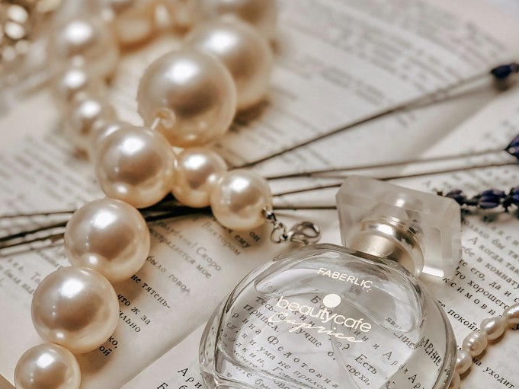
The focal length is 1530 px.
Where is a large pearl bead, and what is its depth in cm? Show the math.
Location: (188, 97)
Opposite edges: (150, 65), (226, 130)
Span in the image = sqrt((226 - 150)^2 + (130 - 65)^2) = 100 px
Physical span: about 2.7 cm
Distance from the camera = focal length * physical span / span in the image = 1530 * 2.7 / 100 = 41.3 cm
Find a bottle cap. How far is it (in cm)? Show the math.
Location: (400, 226)
Opposite edges: (336, 199), (460, 251)
Span in the image = sqrt((460 - 336)^2 + (251 - 199)^2) = 134 px
Physical span: about 3.3 cm
Distance from the camera = focal length * physical span / span in the image = 1530 * 3.3 / 134 = 37.7 cm
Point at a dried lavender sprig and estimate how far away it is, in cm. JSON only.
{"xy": [463, 84], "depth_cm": 43.4}
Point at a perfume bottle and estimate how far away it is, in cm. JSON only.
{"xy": [341, 333], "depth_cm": 35.5}
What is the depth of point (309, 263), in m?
0.368
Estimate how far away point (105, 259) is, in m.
0.387
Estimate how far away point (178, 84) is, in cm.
41.0
